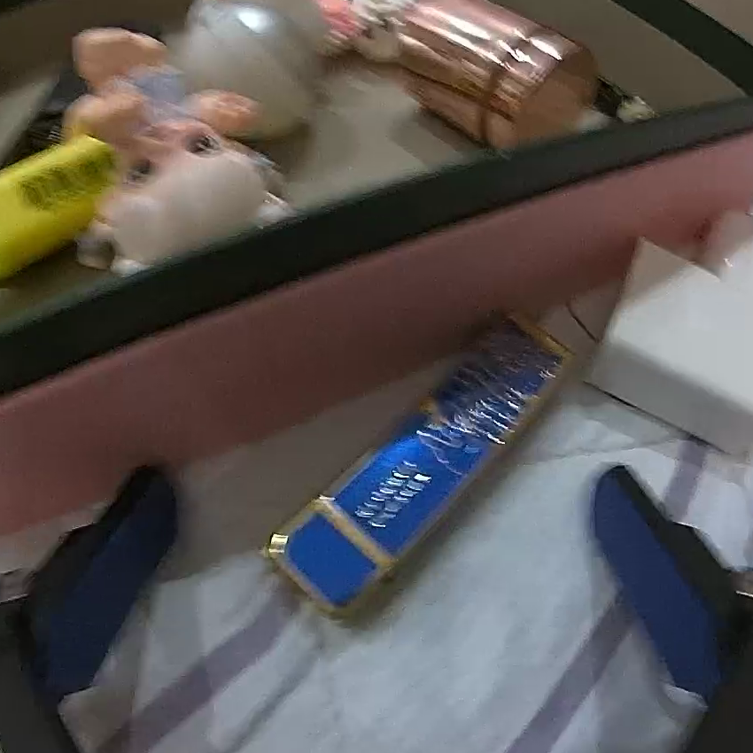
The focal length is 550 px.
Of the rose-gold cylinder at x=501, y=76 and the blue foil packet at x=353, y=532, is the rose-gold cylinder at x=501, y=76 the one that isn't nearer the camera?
yes
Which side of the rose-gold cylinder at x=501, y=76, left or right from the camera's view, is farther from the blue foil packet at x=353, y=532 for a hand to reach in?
right
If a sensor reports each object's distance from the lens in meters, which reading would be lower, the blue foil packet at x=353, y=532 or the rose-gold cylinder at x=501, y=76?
the blue foil packet
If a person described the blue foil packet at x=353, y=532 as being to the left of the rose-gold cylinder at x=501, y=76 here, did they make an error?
no
